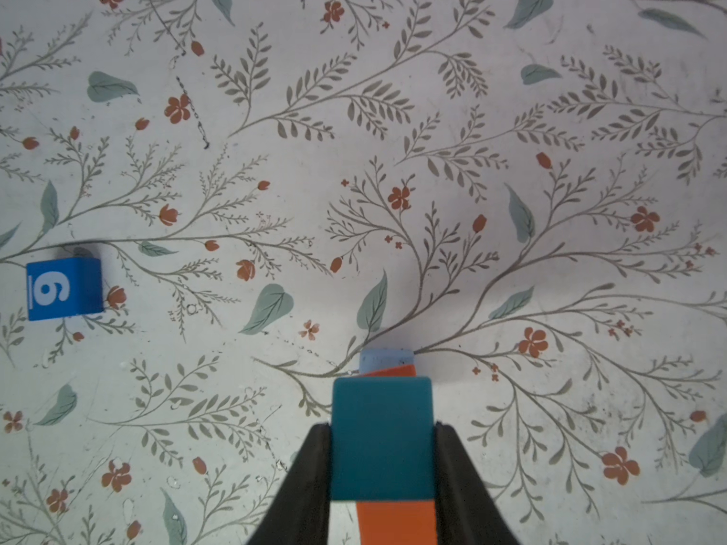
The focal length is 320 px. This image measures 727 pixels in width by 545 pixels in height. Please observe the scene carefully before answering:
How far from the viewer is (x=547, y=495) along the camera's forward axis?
0.559ft

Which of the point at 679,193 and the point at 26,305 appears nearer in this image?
the point at 679,193

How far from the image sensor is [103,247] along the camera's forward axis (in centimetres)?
19.9

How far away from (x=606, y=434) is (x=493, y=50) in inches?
8.39

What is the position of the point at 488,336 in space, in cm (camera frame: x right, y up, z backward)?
(7.0, -3.4, -17.6)

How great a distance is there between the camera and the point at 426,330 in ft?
0.588

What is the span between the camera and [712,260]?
16.5 centimetres

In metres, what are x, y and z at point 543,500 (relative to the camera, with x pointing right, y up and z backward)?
(0.098, -0.116, -0.170)

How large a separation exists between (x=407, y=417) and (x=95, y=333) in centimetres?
20.0

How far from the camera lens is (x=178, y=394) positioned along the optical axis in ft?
0.628

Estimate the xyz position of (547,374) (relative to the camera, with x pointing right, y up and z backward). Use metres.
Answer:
(0.102, -0.053, -0.172)

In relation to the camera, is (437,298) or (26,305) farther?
(26,305)

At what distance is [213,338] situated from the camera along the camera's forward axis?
0.191m

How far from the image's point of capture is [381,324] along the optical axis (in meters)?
0.182

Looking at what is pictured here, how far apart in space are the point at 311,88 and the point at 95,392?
0.208 meters

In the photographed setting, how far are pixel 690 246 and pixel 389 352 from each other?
0.582ft

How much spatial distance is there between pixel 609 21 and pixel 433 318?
0.635 feet

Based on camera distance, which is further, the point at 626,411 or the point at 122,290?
the point at 122,290

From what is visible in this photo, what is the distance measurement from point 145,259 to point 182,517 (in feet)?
0.453

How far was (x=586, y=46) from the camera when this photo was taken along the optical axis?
175mm

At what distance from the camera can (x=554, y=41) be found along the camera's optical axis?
0.581 ft
